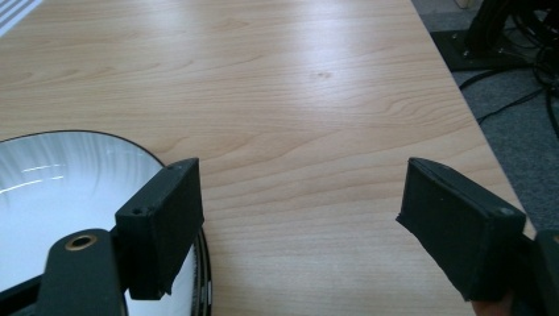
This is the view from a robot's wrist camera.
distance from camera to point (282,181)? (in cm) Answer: 17.6
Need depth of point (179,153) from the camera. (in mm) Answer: 199
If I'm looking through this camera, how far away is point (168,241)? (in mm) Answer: 73
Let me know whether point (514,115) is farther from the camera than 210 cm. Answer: No
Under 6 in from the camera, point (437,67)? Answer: No
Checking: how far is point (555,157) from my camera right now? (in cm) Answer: 93.5
